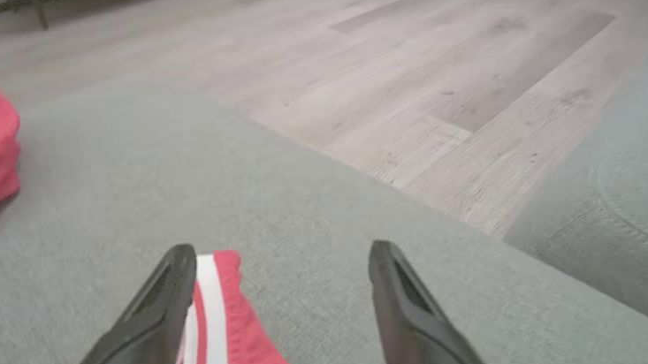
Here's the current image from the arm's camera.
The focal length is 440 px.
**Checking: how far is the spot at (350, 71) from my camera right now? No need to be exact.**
1.4 m

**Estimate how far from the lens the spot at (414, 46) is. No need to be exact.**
1.5 m

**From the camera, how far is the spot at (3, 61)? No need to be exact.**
1.4 m

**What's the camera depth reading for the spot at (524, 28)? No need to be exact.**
1.7 m

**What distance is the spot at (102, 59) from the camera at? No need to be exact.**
1.4 m

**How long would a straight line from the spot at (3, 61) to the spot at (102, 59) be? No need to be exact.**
0.3 m

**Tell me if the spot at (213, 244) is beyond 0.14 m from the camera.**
Yes

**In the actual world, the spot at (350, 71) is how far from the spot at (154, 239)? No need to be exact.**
1.2 m

